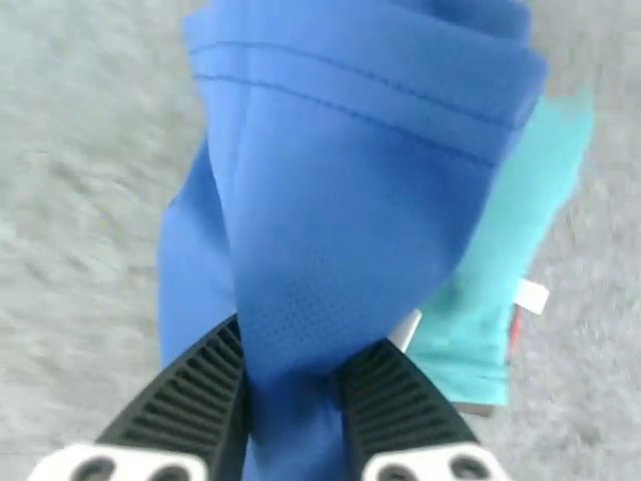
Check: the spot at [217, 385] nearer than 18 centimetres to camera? Yes.
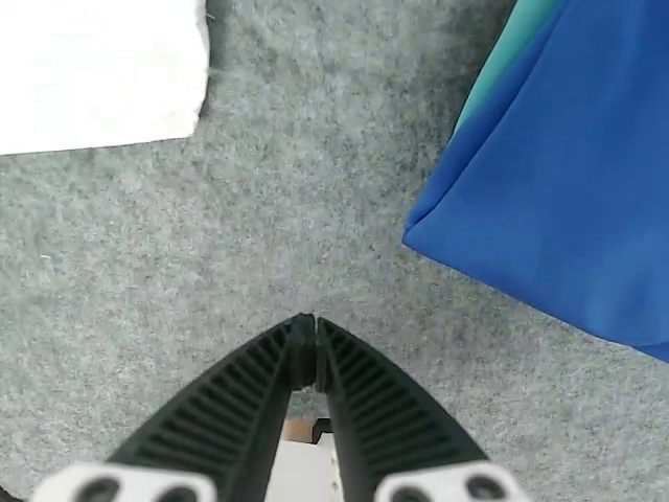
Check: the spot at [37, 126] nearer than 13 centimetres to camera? No.
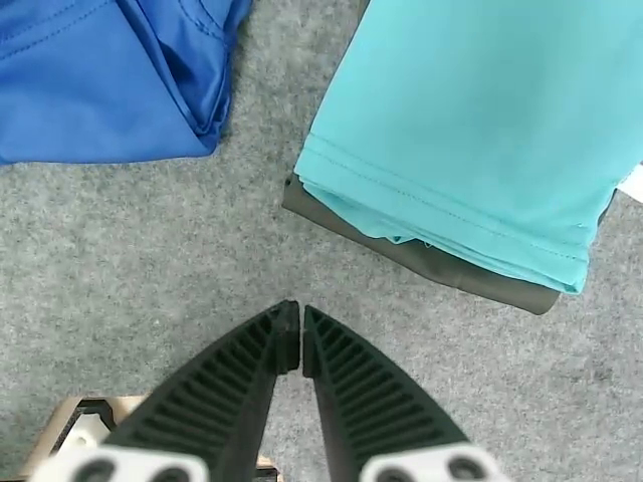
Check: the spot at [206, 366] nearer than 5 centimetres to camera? No.
